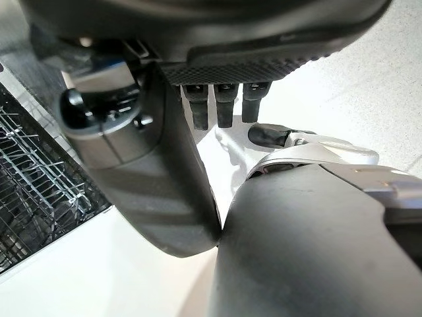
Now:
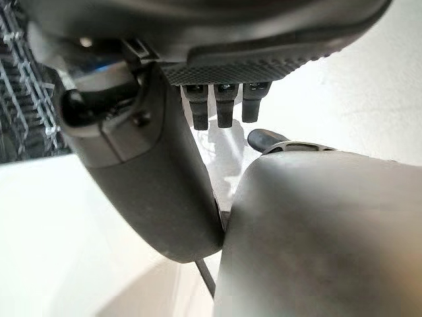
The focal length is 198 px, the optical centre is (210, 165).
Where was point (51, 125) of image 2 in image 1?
[72, 196]
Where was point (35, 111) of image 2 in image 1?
[55, 186]
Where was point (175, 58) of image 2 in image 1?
on the gripper
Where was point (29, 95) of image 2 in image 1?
[45, 174]
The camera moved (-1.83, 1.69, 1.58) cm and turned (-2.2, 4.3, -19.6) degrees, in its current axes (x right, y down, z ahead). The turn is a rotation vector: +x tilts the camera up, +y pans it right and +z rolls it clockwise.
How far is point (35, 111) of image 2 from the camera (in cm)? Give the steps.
Match in image 1: (55, 186)
Lens distortion: small
Without the rotation = (55, 186) rotated by (2.2, -4.3, 19.6) degrees = (33, 120)
Disparity in y = 120 - 111 = 9 px, too small to triangulate
Estimated depth ≈ 42.9 cm
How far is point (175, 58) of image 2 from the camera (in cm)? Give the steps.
Match in image 1: it moves with the camera, so can't triangulate
Estimated depth ≈ 5.4 cm
